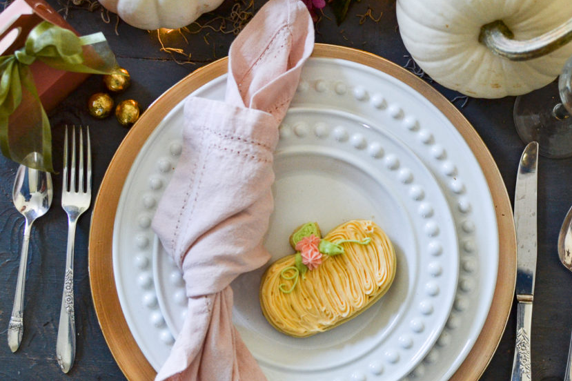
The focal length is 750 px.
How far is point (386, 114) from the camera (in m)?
0.575
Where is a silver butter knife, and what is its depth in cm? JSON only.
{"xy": [525, 287], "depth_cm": 58.9}
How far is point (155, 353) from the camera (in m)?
0.564
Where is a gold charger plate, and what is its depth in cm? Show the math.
Position in the image: (134, 145)
Endpoints: (95, 217), (512, 270)
Span in the image = sqrt((512 - 95)^2 + (270 - 217)^2) = 420 px
Physical span: about 32.2 cm
Depth = focal length * physical span / span in the image = 750 * 32.2 / 420 = 57.5 cm
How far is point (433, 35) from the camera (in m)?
0.538
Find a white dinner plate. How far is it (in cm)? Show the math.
Position in the image: (348, 182)
Endpoints: (116, 266), (495, 232)
Span in the image = sqrt((495 - 116)^2 + (266 - 232)^2) = 381 px
Physical span: about 29.4 cm
Depth = focal length * physical span / span in the image = 750 * 29.4 / 381 = 57.9 cm
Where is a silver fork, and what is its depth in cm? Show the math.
Position in the image: (74, 210)
Endpoints: (65, 371), (80, 128)
Span in the image = sqrt((80 - 65)^2 + (371 - 128)^2) = 243 px
Physical span: about 19.0 cm
Depth = focal length * physical span / span in the image = 750 * 19.0 / 243 = 58.6 cm
